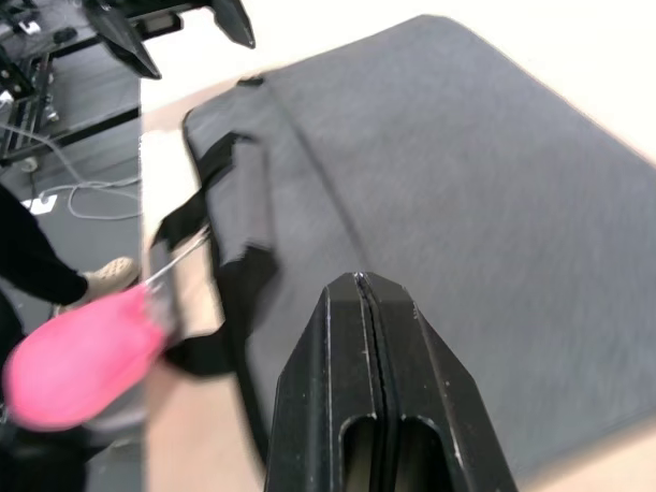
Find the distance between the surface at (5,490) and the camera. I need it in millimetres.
347 mm

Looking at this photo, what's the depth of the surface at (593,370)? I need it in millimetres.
192 mm

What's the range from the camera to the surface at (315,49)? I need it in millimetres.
453 mm

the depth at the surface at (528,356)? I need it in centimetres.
19.9 cm

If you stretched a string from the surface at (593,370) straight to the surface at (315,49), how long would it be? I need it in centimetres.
39.8 cm

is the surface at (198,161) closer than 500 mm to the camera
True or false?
true

